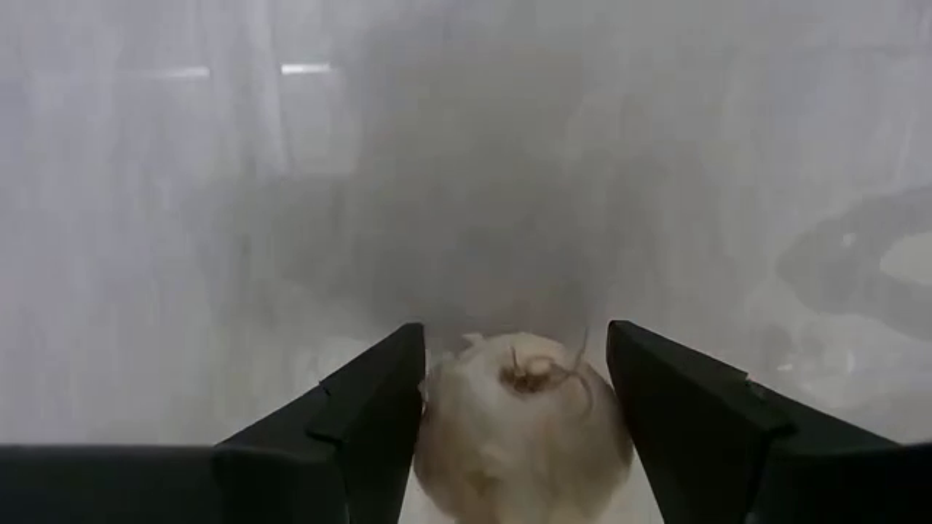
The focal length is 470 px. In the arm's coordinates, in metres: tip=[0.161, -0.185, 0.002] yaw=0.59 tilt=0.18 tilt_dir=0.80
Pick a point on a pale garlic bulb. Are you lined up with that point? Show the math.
Pale garlic bulb: pixel (523, 424)
Spot straight below the gripper: (513, 348)
Gap right in the picture ≈ -0.004 m
Gap up in the picture ≈ -0.002 m
Picture right, in the arm's axes = (cos(yaw), sin(yaw)) = (cos(0.59), sin(0.59)) = (0.831, 0.556)
Picture up, in the arm's axes = (-sin(yaw), cos(yaw)) = (-0.556, 0.831)
Move = gap right · picture right + gap up · picture up = -0.004 · (0.831, 0.556) + (-0.002) · (-0.556, 0.831) = (-0.002, -0.004) m
New position = tip + move = (0.161, -0.185) + (-0.002, -0.004) = (0.159, -0.189) m
Distance to move = √((-0.002)² + (-0.004)²) = 0.004 m
Lined up (within 0.02 m)? 0.004 < 0.02, so yes
